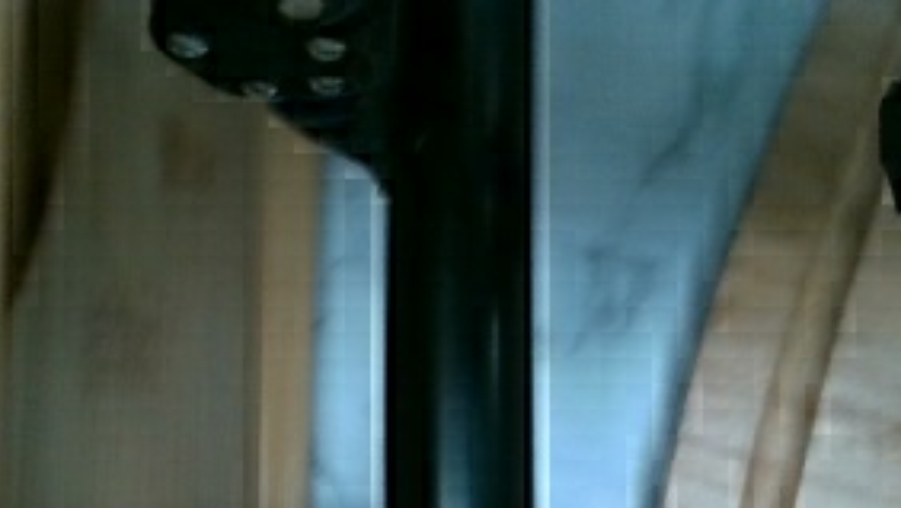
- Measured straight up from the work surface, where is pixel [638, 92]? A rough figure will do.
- Approx. 0.00 m
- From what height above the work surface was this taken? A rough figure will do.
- Approx. 0.22 m
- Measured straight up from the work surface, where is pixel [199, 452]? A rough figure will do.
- Approx. 0.05 m
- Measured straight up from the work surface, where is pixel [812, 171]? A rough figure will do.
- Approx. 0.02 m
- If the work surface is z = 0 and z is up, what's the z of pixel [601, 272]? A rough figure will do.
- Approx. 0.00 m
